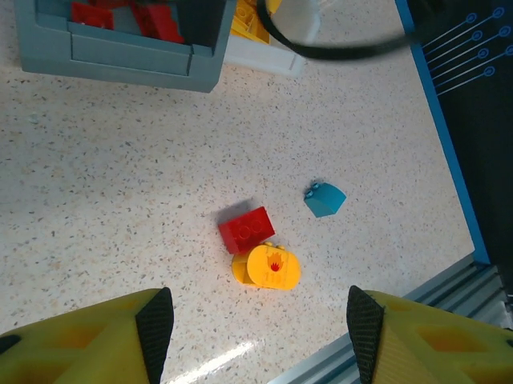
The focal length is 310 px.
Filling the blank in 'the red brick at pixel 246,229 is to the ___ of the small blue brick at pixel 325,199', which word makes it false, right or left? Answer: Right.
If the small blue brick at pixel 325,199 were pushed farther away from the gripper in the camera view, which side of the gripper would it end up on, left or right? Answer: Right.
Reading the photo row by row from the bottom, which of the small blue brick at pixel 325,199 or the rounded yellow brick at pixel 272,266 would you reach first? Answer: The rounded yellow brick.
